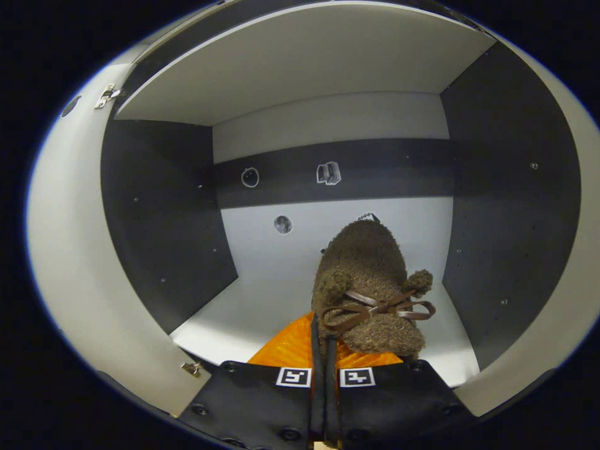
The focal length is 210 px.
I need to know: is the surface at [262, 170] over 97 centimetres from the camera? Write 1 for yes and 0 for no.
0
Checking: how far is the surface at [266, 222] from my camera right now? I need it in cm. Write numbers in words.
Forty-three centimetres
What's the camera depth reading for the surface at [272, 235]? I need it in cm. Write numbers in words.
Forty-three centimetres
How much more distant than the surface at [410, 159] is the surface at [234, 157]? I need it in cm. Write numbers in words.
Eleven centimetres
